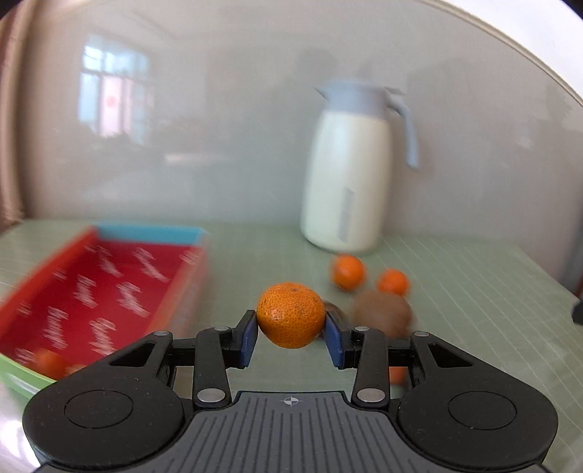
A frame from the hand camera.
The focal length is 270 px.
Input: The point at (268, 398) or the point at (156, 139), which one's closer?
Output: The point at (268, 398).
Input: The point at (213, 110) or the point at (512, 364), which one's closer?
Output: The point at (512, 364).
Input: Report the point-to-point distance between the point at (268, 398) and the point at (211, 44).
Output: 21.3 inches.
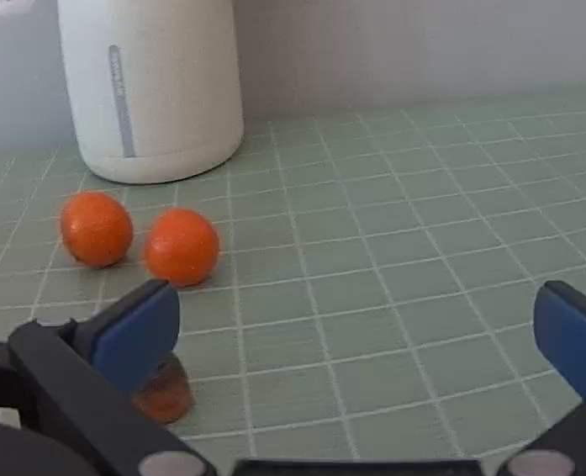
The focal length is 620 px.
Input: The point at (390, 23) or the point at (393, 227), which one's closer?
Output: The point at (393, 227).
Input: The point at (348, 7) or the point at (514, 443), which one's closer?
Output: The point at (514, 443).
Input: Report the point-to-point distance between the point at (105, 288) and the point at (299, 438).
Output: 5.9 inches.
